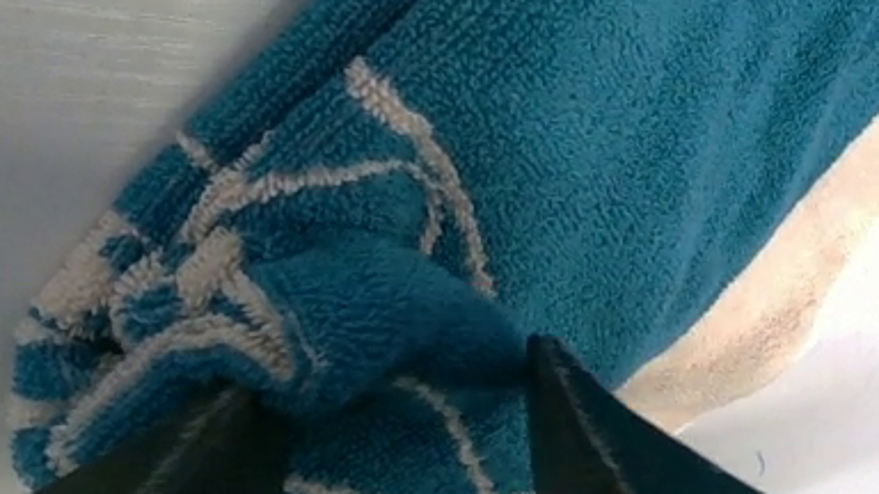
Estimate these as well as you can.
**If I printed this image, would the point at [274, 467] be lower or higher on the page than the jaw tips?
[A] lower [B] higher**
A

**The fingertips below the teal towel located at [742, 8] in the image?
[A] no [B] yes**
B

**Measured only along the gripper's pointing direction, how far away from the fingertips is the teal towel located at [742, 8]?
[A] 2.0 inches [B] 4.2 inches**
A

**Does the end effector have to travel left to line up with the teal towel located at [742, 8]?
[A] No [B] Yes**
A

